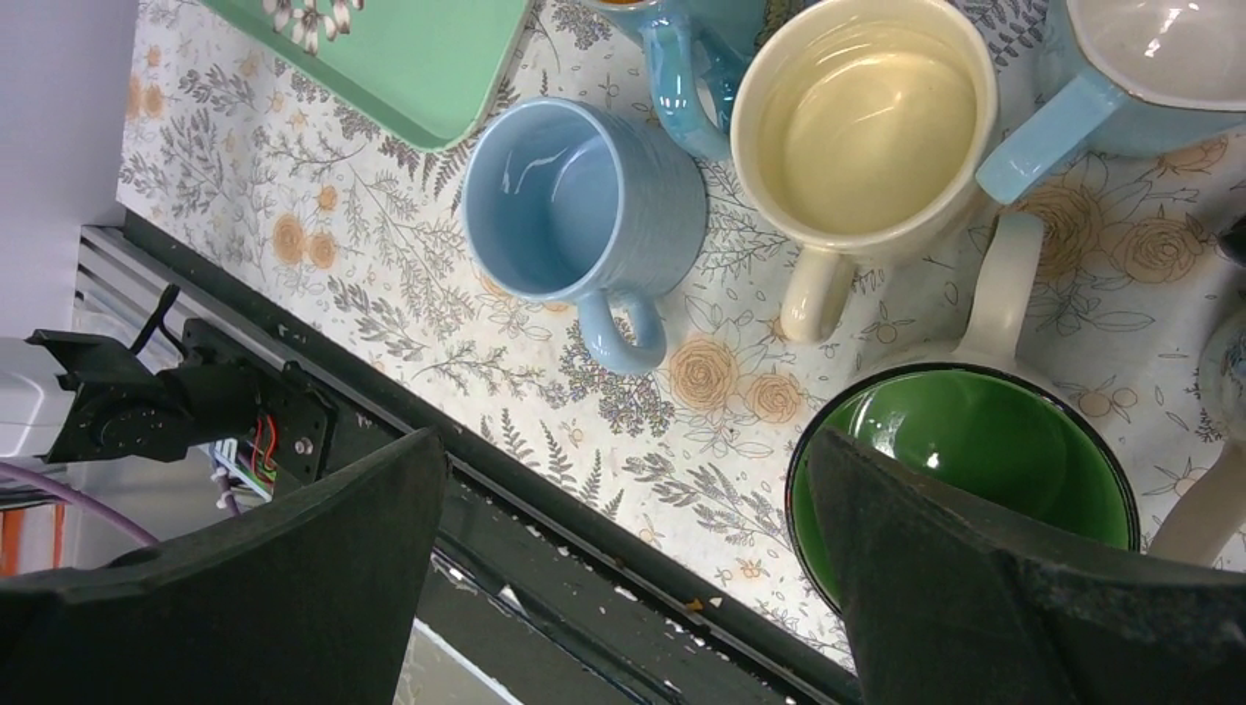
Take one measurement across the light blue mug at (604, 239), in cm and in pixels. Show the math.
Actual size: about 12.0 cm
Endpoints: (463, 192), (689, 268)
Size in pixels = sqrt((689 - 463)^2 + (268 - 192)^2) = 238 px
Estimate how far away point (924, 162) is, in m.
0.287
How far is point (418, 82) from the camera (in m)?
0.419
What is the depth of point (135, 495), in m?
0.653
